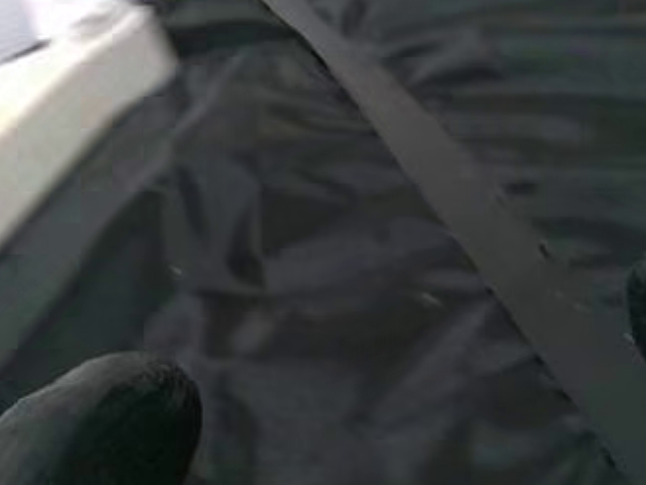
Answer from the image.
> How far away does the surface at (62, 476) sit from the point where this was shot? Answer in inches.
The camera is 2.8 inches from the surface at (62, 476).
> Let me check the distance from the surface at (146, 462) to the surface at (93, 442). Answer in inches.
approx 0.5 inches
> depth from camera for the surface at (129, 422)
Answer in inches.
The camera is 3.4 inches from the surface at (129, 422).
> Checking: how far is the surface at (146, 462) from my camera right now? Answer in inches.
Depth: 3.5 inches.
